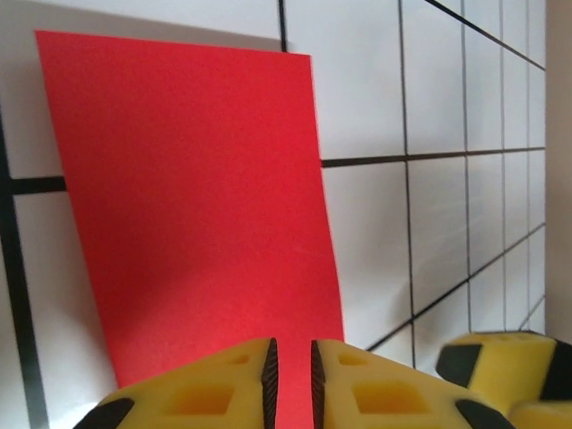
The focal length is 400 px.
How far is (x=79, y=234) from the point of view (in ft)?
0.34

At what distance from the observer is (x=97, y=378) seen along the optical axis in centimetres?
10.8

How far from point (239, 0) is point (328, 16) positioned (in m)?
0.05

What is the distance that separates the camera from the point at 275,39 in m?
0.15

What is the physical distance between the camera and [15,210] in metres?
0.09

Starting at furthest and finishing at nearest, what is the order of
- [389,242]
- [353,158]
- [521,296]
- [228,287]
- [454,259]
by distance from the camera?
[521,296], [454,259], [389,242], [353,158], [228,287]

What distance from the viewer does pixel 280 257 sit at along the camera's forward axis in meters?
0.15

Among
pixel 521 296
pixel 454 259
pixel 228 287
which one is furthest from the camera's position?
pixel 521 296

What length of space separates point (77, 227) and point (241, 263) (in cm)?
5.6

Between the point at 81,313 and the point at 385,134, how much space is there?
0.17m

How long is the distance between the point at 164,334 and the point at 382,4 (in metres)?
0.20

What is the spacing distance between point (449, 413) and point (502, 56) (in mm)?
401

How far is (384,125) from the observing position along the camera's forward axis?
0.21 meters

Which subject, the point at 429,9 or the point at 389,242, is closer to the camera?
the point at 389,242

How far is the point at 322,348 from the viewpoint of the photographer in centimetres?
8.3

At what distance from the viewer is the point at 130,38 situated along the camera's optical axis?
112mm

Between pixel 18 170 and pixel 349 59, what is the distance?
0.490 ft

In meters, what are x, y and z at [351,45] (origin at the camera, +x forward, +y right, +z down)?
(0.190, 0.032, -0.082)

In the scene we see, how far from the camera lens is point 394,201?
22.4cm

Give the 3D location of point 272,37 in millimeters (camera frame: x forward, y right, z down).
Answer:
(152, -5, -69)

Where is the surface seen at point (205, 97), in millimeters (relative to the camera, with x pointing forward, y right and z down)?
(127, -26, -38)

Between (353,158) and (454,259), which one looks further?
(454,259)

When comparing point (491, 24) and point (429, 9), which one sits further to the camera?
point (491, 24)
